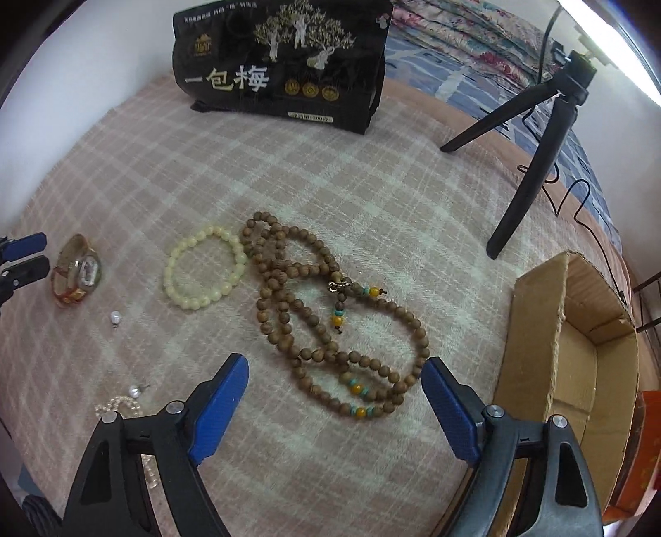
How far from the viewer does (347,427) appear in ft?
0.42

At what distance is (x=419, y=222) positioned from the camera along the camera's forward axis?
186 mm

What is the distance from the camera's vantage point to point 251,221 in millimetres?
163

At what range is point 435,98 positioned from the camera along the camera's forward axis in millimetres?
291

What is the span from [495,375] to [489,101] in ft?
2.05

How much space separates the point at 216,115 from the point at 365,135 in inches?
6.80

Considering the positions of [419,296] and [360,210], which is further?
[360,210]

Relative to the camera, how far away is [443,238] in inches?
7.21

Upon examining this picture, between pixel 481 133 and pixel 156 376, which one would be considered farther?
pixel 481 133

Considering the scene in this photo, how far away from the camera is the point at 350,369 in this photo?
0.456 ft

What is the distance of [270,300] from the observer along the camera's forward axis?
0.481 feet

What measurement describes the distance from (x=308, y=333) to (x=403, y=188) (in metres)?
0.14

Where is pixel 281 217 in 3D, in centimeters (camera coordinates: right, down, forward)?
(-3.6, -5.0, 17.4)

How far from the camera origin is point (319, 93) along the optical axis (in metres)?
0.19

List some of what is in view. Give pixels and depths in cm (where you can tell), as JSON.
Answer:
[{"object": "cardboard box", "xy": [573, 368]}, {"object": "cream bead bracelet", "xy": [202, 269]}, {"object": "ring-light tripod", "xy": [542, 164]}, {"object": "long brown bead necklace", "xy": [326, 317]}, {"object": "loose pearl", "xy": [114, 317], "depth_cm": 12.8}]

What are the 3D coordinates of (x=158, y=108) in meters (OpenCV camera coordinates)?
(-0.245, -0.252, 0.228)

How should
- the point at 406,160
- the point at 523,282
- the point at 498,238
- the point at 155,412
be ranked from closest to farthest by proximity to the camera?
the point at 155,412, the point at 523,282, the point at 498,238, the point at 406,160

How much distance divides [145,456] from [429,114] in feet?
1.46
